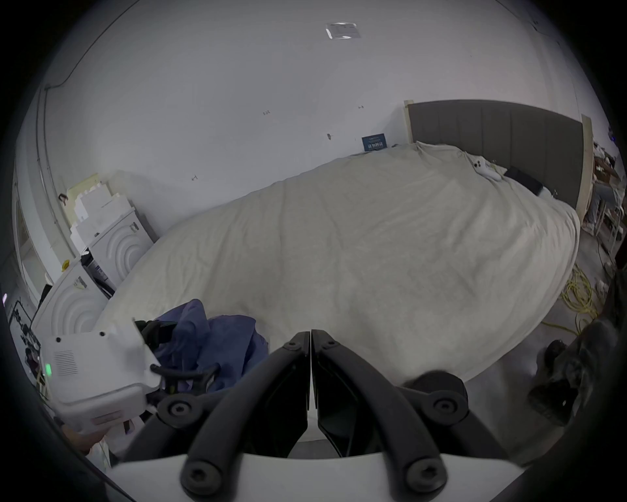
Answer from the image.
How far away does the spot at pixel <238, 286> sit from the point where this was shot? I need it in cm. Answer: 38.8 cm
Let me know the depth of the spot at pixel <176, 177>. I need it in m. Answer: 1.066 m
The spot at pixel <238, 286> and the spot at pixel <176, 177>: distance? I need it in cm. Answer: 125.5 cm
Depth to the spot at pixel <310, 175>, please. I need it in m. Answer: 0.986 m
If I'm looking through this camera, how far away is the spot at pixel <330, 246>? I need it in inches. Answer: 16.1 in
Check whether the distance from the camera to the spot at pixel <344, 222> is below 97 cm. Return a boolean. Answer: true
